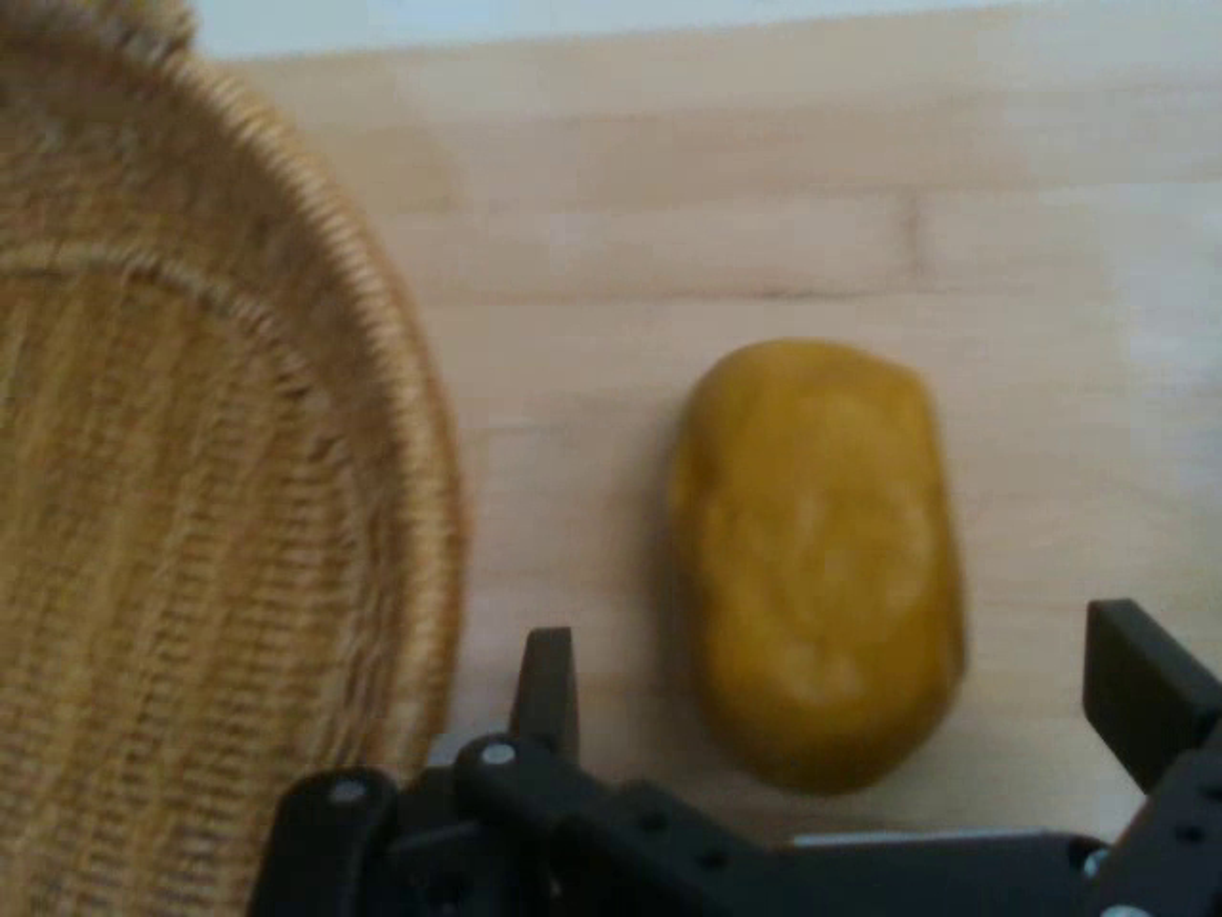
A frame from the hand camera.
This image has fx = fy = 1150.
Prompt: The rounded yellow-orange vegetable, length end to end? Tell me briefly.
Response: I'd put the rounded yellow-orange vegetable at 88 mm.

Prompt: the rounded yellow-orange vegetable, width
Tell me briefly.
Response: The rounded yellow-orange vegetable: about 52 mm.

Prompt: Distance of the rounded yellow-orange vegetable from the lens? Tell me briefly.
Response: About 214 mm.

